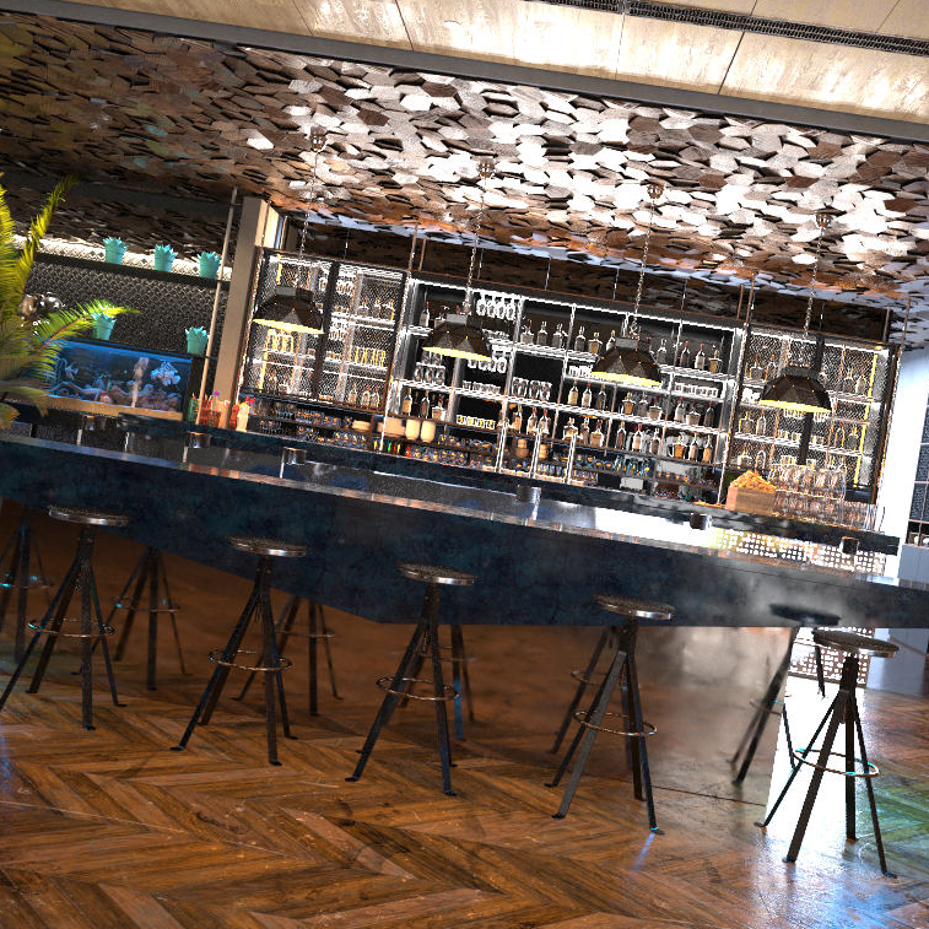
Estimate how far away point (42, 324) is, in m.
11.668
